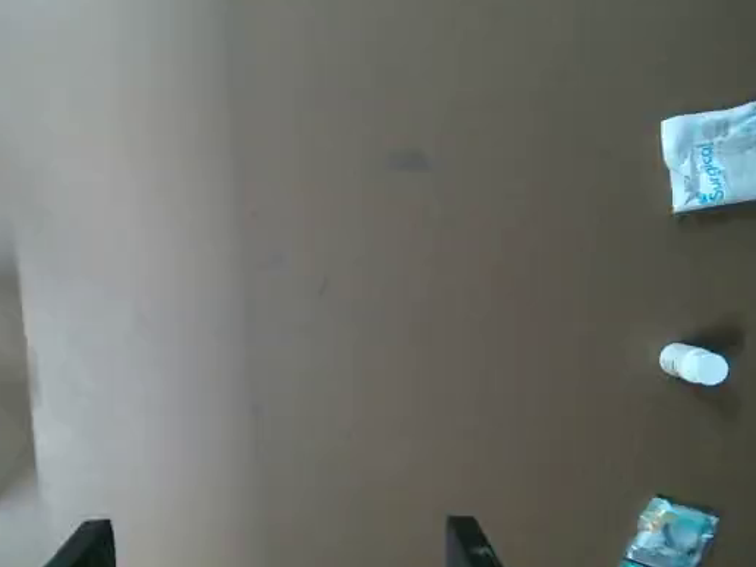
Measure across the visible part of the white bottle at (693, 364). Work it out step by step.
Real size ≈ 3.4 cm
Edge pixels: (689, 383), (698, 347)
Size in the image = sqrt((698 - 689)^2 + (383 - 347)^2) = 37 px
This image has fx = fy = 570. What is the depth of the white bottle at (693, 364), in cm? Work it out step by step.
Depth = focal length * real size / size in the image = 570 * 3.4 / 37 = 52.4 cm
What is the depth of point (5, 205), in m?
0.577
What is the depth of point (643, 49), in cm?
53.4
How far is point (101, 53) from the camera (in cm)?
55.3
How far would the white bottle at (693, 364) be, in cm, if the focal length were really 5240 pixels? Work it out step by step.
Depth = focal length * real size / size in the image = 5240 * 3.4 / 37 = 481.5 cm
